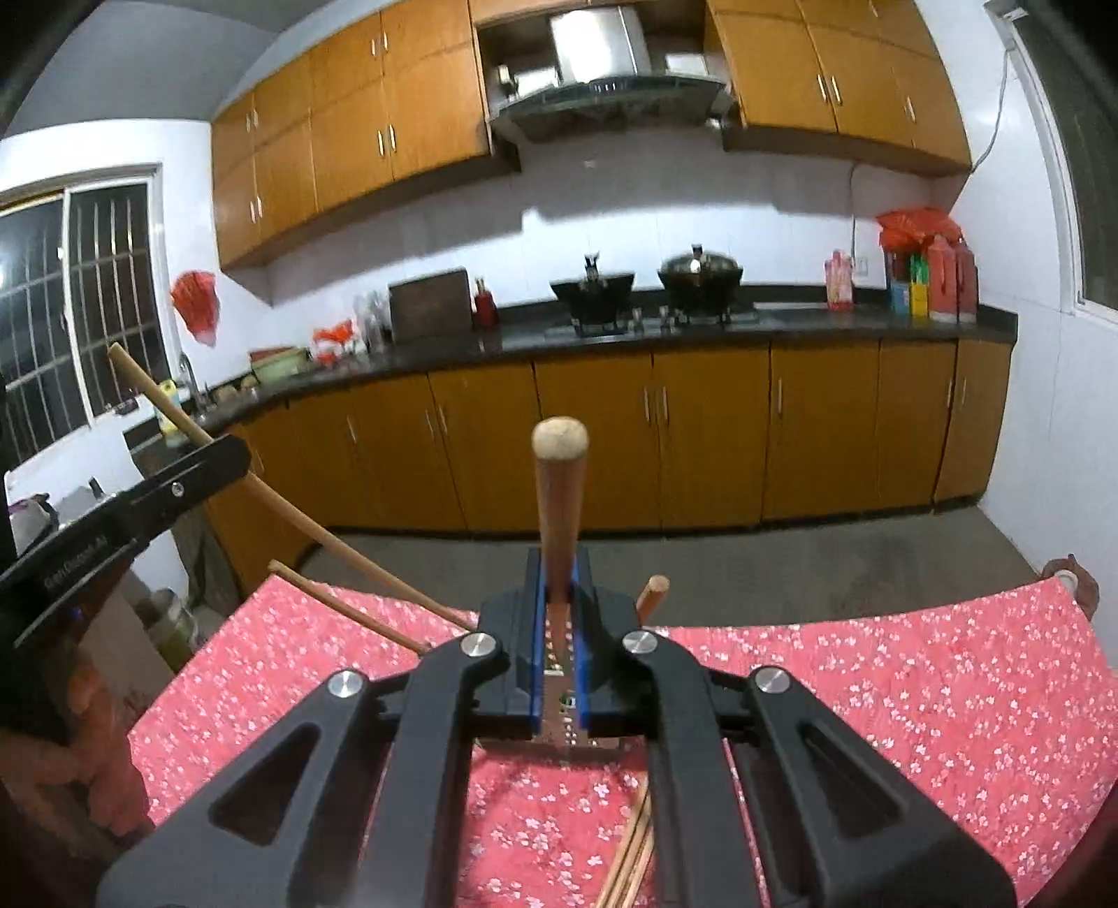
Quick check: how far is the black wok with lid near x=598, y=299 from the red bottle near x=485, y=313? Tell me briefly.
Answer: About 60.3 centimeters.
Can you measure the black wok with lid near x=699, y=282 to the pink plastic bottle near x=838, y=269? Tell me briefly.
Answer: They're about 70.2 centimeters apart.
